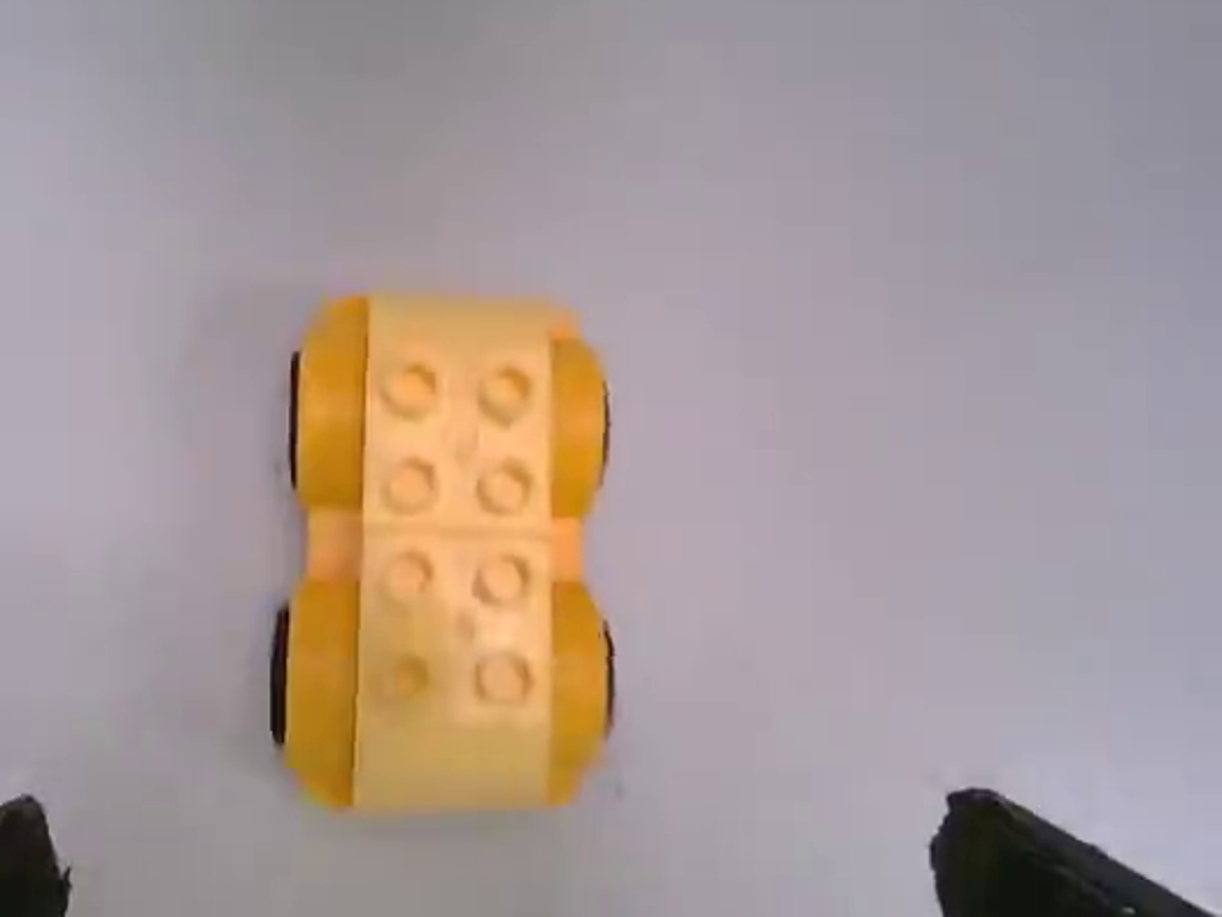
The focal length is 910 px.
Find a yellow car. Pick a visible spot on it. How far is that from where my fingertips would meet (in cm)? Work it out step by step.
Where the fingertips would meet: at (501, 846), depth ≈ 9.5 cm
Yellow car: at (457, 555), depth ≈ 15.2 cm
Forward = object depth - fingertip depth = 15.2 - 9.5 = 5.7 cm
Right of the fingertips ≈ -0.7 cm
Down from the fingertips ≈ -2.8 cm
Total distance = √(forward² + right² + down²) = √(5.7² + (-0.7)² + (-2.8)²) = 6.4 cm
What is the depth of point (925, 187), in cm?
22.2
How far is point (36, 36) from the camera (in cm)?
19.2
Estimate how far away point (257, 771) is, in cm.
17.9
